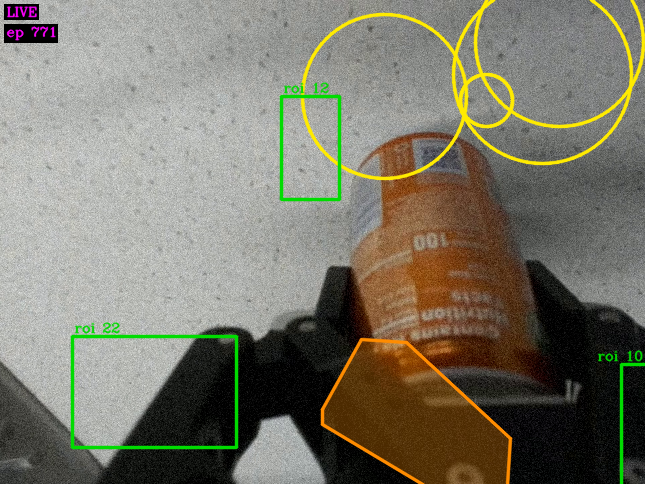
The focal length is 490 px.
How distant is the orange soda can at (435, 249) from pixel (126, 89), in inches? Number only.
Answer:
6.0
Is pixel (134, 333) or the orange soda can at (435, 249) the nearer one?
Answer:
orange soda can at (435, 249)
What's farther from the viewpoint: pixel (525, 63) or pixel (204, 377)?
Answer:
pixel (525, 63)
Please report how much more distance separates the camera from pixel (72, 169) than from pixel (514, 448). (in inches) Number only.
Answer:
6.2
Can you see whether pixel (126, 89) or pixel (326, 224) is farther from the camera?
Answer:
pixel (326, 224)
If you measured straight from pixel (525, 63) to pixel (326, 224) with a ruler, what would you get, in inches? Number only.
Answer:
4.5
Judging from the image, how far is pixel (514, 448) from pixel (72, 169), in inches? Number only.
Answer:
9.1
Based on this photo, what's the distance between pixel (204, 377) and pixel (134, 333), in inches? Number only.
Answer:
9.1
